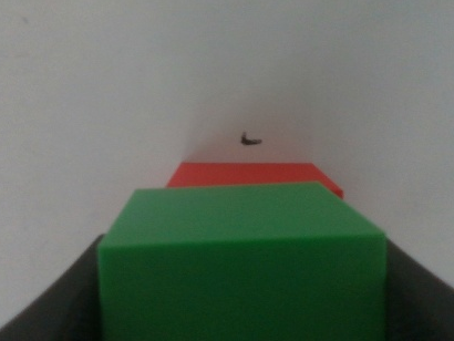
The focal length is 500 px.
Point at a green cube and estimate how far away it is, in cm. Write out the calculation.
Location: (238, 262)
Opposite edges: (99, 261), (384, 261)
Span in pixels = 384 - 99 = 285 px
Actual span ≈ 5.2 cm
Depth = focal length * actual span / span in pixels = 500 * 5.2 / 285 = 9.1 cm
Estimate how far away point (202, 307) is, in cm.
8.5
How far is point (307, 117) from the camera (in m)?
0.179
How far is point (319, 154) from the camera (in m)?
0.180
